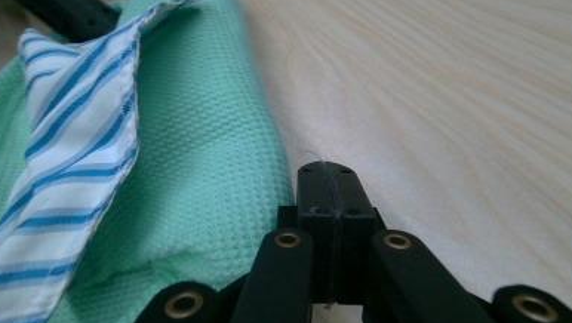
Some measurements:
### Is the spot at pixel <145, 202> farther from the camera than the spot at pixel <531, 33>? True or false?
false

### The spot at pixel <378, 177> is less than 9 cm from camera, true? True or false?
false

### So how far is the spot at pixel <307, 246> from the spot at pixel <378, 177>? Tell me briefly.
Close to 6.6 cm.

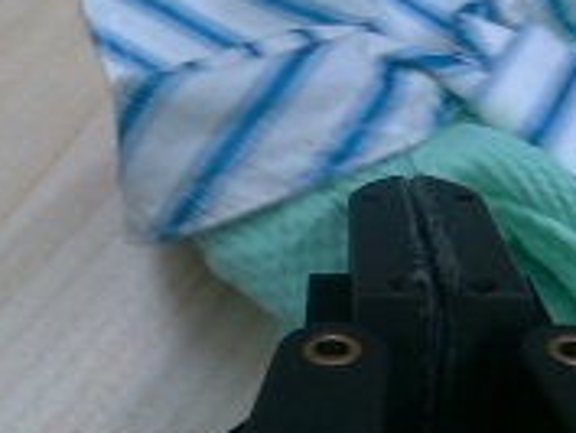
### Is the spot at pixel <558, 125> farther from the camera than the spot at pixel <453, 242>? True or false?
true

### The spot at pixel <193, 63> is less than 9 cm from camera, true? True or false?
false

### So how far is the spot at pixel <453, 242> from the spot at pixel <346, 431>? Tell me briefly.
Close to 3.2 cm.

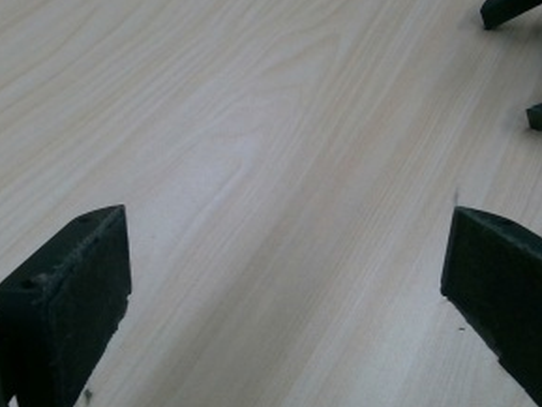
### Is the spot at pixel <471, 269> farther from the camera than the spot at pixel <411, 368>? True or false?
false

### The spot at pixel <537, 23> is less than 14 cm from camera, true? True or false?
false

### So how far is the spot at pixel <111, 134> from the spot at pixel <102, 190>? Tell me briefly.
Close to 3.6 cm.

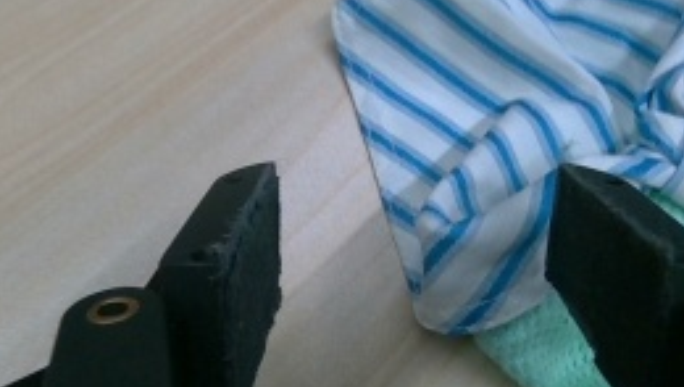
### The spot at pixel <301, 140> is less than 18 cm from camera, true? True or false?
true

### So how far is the spot at pixel <148, 169> from the spot at pixel <543, 309>? Tell me briefly.
Close to 9.7 cm.

